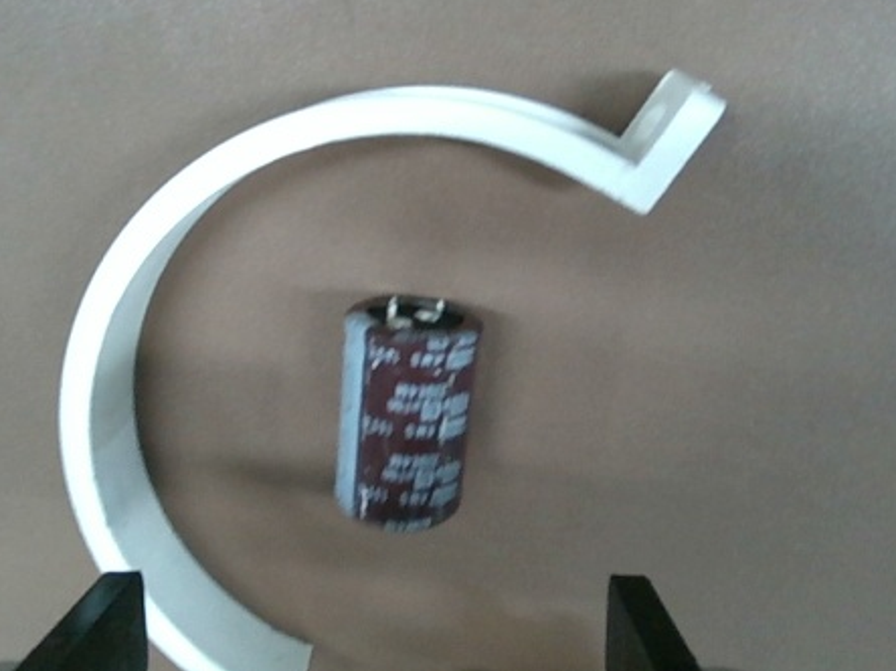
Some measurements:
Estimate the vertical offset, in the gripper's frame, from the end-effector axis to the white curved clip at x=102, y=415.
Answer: Up 39 mm
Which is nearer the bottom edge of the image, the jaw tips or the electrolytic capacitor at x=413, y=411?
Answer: The jaw tips
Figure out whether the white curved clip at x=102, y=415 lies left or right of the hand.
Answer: Left
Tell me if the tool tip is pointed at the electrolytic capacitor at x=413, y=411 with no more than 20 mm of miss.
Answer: No
